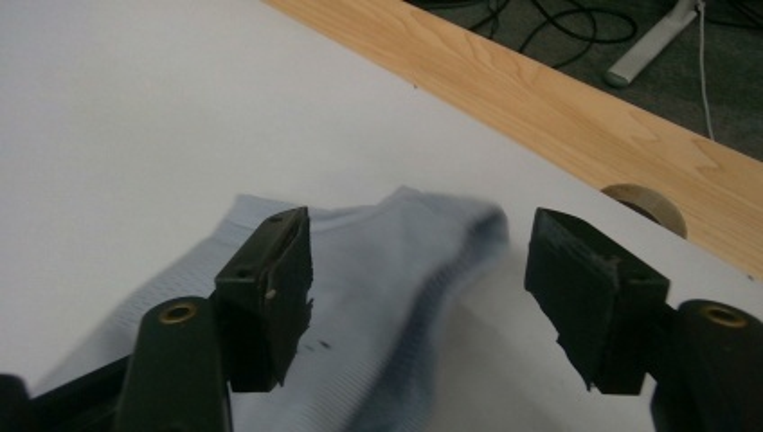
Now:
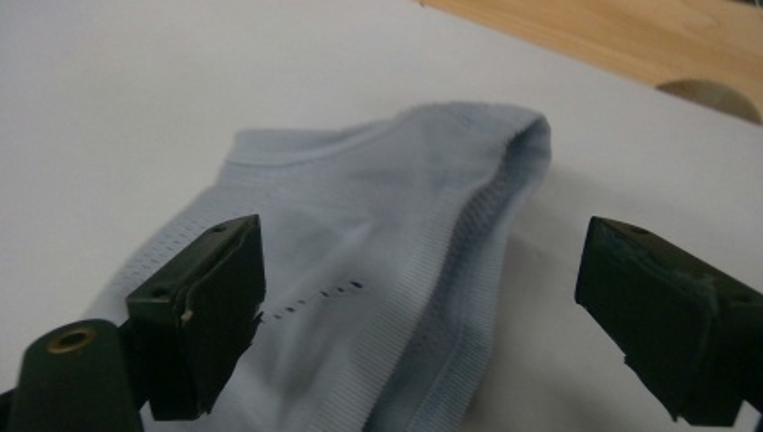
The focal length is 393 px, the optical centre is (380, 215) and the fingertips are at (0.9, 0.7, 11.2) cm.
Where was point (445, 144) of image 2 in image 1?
[419, 228]
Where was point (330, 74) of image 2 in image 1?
[324, 143]
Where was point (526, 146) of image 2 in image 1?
[487, 232]
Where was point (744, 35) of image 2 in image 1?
[677, 153]
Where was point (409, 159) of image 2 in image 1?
[385, 236]
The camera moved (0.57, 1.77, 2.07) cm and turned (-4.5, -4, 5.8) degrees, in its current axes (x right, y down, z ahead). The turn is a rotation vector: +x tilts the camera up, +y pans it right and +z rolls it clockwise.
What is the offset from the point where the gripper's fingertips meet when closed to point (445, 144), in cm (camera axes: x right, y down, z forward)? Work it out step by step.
Match in image 1: (419, 228)
Lens distortion: small
Corrected for the turn = (419, 228) rotated by (4.5, 4, -5.8) degrees = (447, 192)
Shift in y = 192 - 144 = 48 px
Pixels from centre = 192 - 215 = -23 px
Depth = (focal length * move down - pixels from centre * move ahead) / shift = (393 * 1.77 - (-23) * 2.07) / 48 = (695.61 - (-47.61)) / 48 = 743.22 / 48 = 15.5 cm
Right of the camera = (x - centre x) * depth / focal length = (445 - 380) * 15.5 / 393 = 2.6 cm
Down from the camera = (y - centre y) * depth / focal length = (144 - 215) * 15.5 / 393 = -2.8 cm
Offset = (right, down, depth) - fingertips = (2.6, -2.8, 15.5) - (0.9, 0.7, 11.2) = (1.7, -3.5, 4.3) cm
Would the fingertips close on that exact spot? no
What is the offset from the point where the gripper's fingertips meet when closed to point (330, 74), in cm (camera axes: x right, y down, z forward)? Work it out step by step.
Match in image 1: (324, 143)
Lens distortion: small
Corrected for the turn = (324, 143) rotated by (4.5, 4, -5.8) degrees = (342, 116)
Shift in y = 116 - 74 = 42 px
Pixels from centre = 116 - 215 = -99 px
Depth = (focal length * move down - pixels from centre * move ahead) / shift = (393 * 1.77 - (-99) * 2.07) / 42 = (695.61 - (-204.93)) / 42 = 900.54 / 42 = 21.4 cm
Right of the camera = (x - centre x) * depth / focal length = (330 - 380) * 21.4 / 393 = -2.7 cm
Down from the camera = (y - centre y) * depth / focal length = (74 - 215) * 21.4 / 393 = -7.7 cm
Offset = (right, down, depth) - fingertips = (-2.7, -7.7, 21.4) - (0.9, 0.7, 11.2) = (-3.6, -8.4, 10.2) cm
Would the fingertips close on that exact spot? no
